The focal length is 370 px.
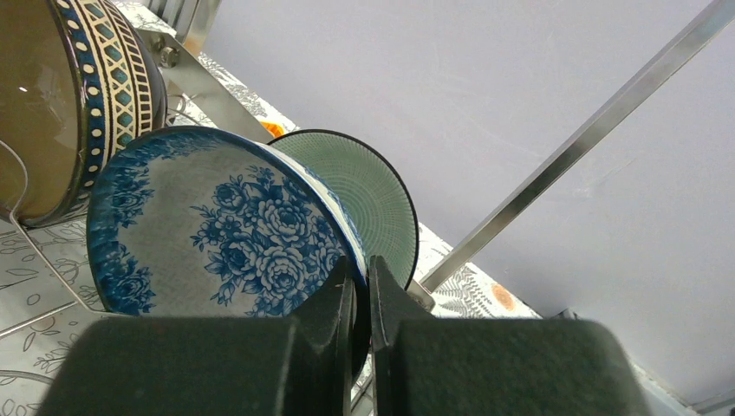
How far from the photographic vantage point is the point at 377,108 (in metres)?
0.50

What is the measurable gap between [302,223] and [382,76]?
0.37 metres

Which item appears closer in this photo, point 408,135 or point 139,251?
point 139,251

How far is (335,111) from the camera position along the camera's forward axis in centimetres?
51.2

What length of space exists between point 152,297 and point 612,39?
1.632 ft

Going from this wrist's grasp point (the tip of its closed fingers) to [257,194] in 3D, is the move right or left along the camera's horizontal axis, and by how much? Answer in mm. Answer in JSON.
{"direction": "left", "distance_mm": 46}

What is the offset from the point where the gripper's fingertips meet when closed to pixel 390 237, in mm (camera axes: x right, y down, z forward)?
(13, -6, 40)

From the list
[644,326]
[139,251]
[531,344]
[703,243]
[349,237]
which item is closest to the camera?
[531,344]

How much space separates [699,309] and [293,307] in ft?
2.12

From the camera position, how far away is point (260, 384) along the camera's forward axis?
0.03 meters

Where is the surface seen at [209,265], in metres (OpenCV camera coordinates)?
(-0.076, 0.026, 0.177)

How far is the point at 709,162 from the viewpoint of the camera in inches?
17.63

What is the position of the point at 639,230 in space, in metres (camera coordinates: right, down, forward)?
(0.371, 0.026, 0.507)

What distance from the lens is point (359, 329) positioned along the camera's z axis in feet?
0.40

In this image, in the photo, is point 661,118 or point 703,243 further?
point 703,243

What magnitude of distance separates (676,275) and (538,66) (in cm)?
36.4

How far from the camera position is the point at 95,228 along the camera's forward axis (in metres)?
0.15

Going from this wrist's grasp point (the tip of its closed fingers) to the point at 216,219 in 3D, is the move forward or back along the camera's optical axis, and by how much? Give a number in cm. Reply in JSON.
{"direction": "forward", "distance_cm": 2.0}

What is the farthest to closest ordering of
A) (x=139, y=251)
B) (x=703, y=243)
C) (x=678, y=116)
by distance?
(x=703, y=243) > (x=678, y=116) > (x=139, y=251)

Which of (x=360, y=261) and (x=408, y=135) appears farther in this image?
(x=408, y=135)

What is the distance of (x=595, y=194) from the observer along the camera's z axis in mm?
495

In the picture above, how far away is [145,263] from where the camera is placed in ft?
0.54

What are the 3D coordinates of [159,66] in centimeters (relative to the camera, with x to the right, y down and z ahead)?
(-16.3, -11.4, 28.8)

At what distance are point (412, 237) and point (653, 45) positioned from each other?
16.21 inches

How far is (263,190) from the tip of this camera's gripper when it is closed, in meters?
0.05

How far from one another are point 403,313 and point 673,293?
637 mm

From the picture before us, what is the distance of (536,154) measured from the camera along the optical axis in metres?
0.49
